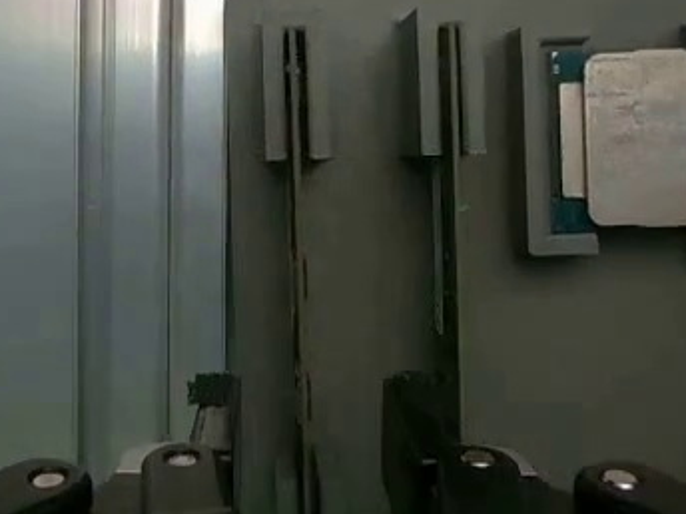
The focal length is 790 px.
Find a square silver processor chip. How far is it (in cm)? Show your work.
Position in the image: (665, 126)
Endpoints: (668, 50), (668, 226)
Size in the image = 226 - 50 = 176 px
Real size ≈ 4.3 cm
Distance = focal length * real size / size in the image = 790 * 4.3 / 176 = 19.3 cm
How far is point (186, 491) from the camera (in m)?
0.097
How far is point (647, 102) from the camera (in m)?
0.191
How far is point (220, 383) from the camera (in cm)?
14.0
